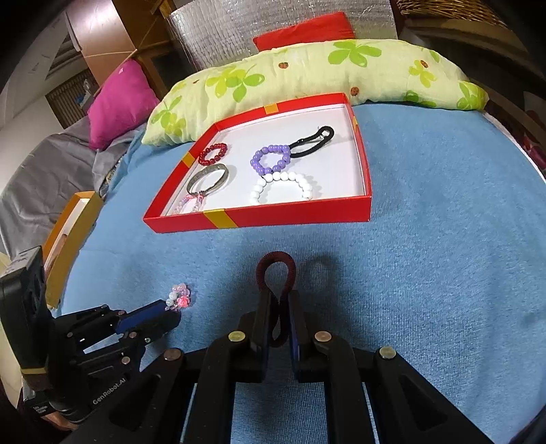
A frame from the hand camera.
which farther the blue cloth at (443, 256) or the spot at (296, 103) - The spot at (296, 103)
the spot at (307, 170) camera distance - 22.2 centimetres
farther item, the spot at (202, 192) vs the spot at (383, 319) - The spot at (202, 192)
3D distance between the spot at (202, 192) and the blue cloth at (443, 256) - 26.6 centimetres
the spot at (312, 166) or the spot at (158, 122) nearer camera - The spot at (312, 166)
distance camera to the spot at (306, 66) - 28.0 centimetres
